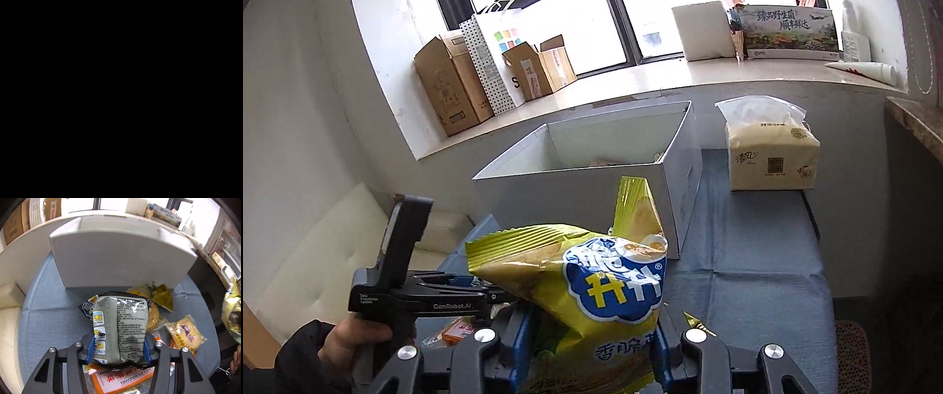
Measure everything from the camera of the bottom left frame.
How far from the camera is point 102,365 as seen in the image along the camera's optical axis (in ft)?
0.289

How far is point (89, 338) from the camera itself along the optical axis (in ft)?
0.284

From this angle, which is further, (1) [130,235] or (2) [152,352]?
(1) [130,235]

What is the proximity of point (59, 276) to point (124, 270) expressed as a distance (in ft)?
0.539

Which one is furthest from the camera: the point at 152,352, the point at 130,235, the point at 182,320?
the point at 182,320

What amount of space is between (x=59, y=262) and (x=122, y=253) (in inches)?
4.26

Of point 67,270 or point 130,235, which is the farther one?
point 67,270

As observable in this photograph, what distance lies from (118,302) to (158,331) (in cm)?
11.8

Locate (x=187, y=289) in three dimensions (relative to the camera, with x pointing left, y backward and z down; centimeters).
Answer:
(-23.0, -24.6, -4.2)

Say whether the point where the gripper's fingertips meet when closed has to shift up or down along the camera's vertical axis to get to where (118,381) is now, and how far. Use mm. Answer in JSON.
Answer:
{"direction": "down", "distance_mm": 67}

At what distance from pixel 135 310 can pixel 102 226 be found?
11.71 inches

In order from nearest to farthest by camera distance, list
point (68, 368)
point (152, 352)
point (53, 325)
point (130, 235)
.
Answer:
1. point (68, 368)
2. point (152, 352)
3. point (130, 235)
4. point (53, 325)

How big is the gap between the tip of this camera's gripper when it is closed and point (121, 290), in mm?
90

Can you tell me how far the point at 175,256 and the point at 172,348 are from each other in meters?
0.158

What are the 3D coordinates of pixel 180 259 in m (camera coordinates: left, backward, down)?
(-0.123, -0.141, -0.087)

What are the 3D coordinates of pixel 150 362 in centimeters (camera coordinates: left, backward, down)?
(-2.8, -6.4, 5.1)

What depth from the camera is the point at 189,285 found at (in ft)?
0.856

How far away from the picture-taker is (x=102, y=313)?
0.295 ft

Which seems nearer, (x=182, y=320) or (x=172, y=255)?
(x=172, y=255)

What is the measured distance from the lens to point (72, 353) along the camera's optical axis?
6.2cm

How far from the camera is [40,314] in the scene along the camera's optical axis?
13.7cm

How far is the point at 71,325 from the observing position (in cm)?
14.2

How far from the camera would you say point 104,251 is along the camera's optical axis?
0.125 m

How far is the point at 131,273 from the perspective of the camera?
0.171m

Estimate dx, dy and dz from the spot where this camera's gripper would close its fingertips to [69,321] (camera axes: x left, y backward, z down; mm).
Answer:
(86, -15, -1)

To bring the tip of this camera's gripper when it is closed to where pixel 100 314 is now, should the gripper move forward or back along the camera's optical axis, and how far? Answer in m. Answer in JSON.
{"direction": "back", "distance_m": 0.040}

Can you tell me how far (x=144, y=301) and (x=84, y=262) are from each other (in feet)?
0.373
